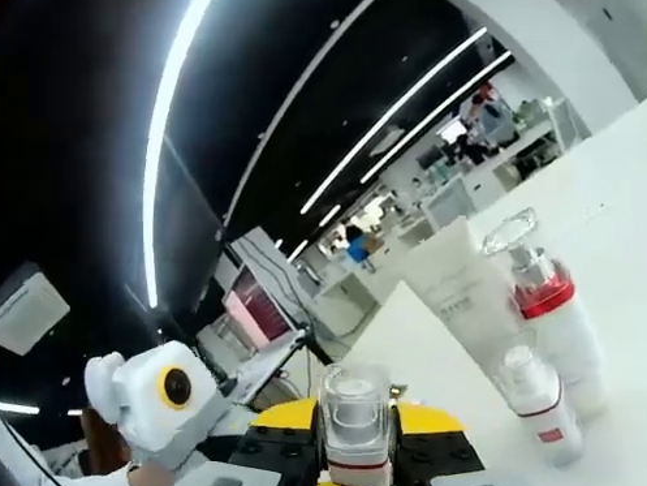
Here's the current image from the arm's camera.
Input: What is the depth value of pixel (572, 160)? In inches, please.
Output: 22.3 inches.
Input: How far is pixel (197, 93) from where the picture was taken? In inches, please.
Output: 76.6 inches.
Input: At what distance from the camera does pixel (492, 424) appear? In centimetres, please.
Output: 18.4 centimetres.
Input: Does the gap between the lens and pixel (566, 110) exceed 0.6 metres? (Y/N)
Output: Y.
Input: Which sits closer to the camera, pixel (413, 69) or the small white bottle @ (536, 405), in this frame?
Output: The small white bottle @ (536, 405).
